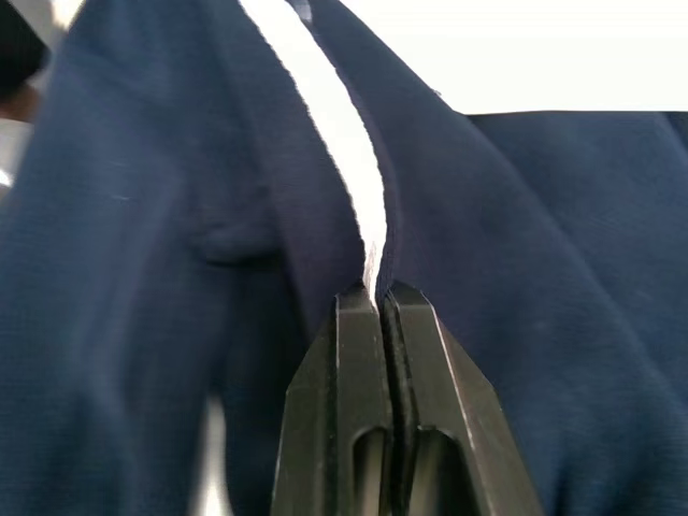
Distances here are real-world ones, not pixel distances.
If I drew a straight line from point (584, 162) to point (227, 320), how long would it be? Roughly is fine.
11 cm.
point (584, 162) vs point (583, 392), which is further away
Point (584, 162).
What's the distance to point (542, 359) from the camera position? Roughly is fine.
9 cm.
Camera-to-point (631, 381) range? Roughly is fine.
9 cm.
Point (205, 292) vs point (593, 467): is the first one farther from the camera?
Yep.
